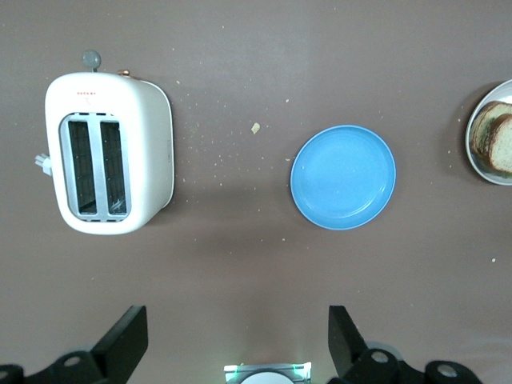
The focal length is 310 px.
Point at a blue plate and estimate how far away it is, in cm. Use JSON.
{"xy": [344, 170], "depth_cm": 58.8}
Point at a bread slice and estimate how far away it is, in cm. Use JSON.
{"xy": [498, 144], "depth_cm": 53.0}
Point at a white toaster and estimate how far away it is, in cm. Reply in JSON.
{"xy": [109, 163], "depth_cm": 43.9}
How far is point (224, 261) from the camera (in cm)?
63.1
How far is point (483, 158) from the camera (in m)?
0.564
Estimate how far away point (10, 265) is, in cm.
61.5
